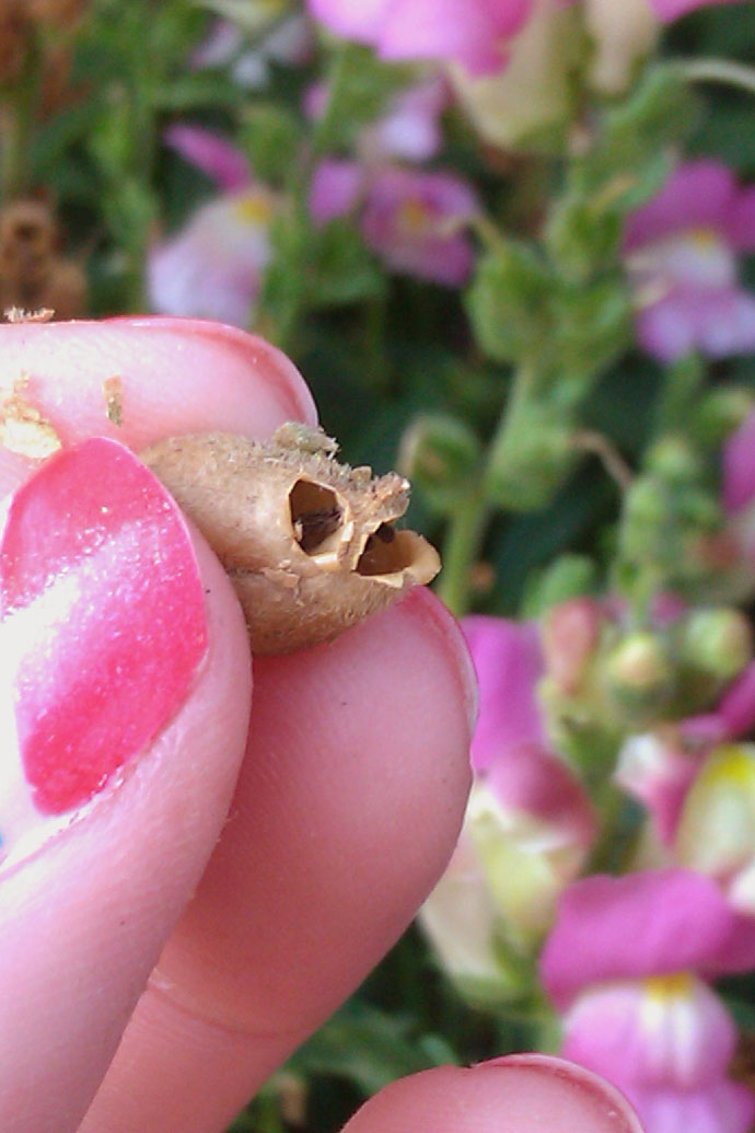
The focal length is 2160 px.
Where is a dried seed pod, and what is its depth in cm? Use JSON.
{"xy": [295, 530], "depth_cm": 9.8}
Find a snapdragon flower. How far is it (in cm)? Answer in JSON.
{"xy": [506, 823], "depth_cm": 14.5}
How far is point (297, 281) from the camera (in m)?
0.174
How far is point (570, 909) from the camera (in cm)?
14.1
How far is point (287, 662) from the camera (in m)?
0.104
